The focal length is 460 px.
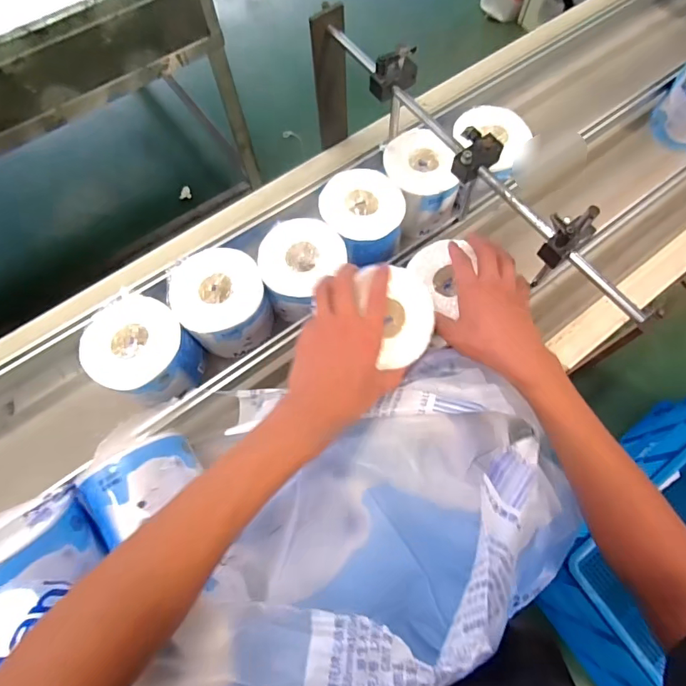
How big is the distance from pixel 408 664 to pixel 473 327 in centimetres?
30.2

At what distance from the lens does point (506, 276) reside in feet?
1.651

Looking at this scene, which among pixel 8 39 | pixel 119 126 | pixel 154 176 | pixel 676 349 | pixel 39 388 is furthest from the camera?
pixel 154 176

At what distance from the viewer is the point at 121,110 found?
2.075 m

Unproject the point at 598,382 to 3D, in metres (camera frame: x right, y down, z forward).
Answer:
(0.847, 0.132, 1.472)

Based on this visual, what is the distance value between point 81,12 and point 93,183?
1284mm

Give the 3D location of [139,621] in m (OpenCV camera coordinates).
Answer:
(-0.117, 0.161, 0.272)

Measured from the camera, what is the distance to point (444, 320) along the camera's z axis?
1.638 ft

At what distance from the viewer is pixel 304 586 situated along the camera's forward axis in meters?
0.453

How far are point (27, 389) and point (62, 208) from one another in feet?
5.571

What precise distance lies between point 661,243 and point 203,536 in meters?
0.788

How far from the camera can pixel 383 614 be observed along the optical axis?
17.05 inches

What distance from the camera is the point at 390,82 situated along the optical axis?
1.795ft

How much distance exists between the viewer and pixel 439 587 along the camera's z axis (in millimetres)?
435

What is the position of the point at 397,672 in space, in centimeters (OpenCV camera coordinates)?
(3.6, 21.6, 29.9)

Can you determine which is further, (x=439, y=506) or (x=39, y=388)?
(x=39, y=388)

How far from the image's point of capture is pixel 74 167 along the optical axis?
6.541 ft

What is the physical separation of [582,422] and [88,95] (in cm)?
123.3

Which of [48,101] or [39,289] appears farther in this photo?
[39,289]

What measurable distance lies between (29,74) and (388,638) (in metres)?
1.216

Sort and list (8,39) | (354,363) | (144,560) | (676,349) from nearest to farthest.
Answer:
(144,560), (354,363), (8,39), (676,349)

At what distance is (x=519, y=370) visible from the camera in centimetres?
44.6

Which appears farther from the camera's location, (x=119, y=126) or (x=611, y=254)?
(x=119, y=126)
